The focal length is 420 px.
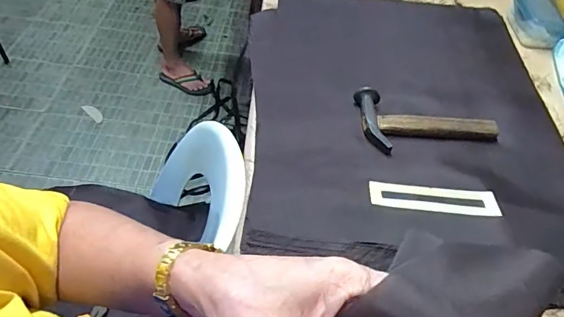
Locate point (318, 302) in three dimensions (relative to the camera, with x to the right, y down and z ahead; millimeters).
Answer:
(19, 73, 215)

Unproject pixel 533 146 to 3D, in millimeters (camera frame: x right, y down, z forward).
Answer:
(386, -18, 651)

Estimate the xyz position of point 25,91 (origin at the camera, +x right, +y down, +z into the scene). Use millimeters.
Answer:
(-1130, -297, 1864)

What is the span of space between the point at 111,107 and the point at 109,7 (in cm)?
84.2

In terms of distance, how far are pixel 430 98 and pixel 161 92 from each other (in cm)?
145.0

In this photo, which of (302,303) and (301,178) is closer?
(302,303)

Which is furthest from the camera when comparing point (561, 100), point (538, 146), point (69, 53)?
point (69, 53)

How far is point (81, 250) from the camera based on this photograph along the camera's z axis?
12.58 inches

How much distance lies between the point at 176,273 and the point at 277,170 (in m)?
0.318

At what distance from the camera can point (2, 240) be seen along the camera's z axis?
266mm

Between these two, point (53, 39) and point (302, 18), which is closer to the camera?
point (302, 18)

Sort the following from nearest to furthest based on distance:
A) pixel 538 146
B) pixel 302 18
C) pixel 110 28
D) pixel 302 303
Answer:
1. pixel 302 303
2. pixel 538 146
3. pixel 302 18
4. pixel 110 28

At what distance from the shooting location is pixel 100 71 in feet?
6.489

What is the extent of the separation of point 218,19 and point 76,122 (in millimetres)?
1060

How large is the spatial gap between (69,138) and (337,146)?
1451 millimetres

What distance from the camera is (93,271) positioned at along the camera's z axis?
1.014 feet

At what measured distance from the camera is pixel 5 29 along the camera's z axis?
213.7 cm

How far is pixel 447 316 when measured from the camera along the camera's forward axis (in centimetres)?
20.9

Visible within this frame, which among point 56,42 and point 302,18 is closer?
point 302,18

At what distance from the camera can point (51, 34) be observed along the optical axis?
2131 mm

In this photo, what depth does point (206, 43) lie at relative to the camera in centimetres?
216.2

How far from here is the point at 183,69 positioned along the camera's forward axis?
191.1 cm

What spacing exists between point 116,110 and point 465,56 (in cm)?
146.7
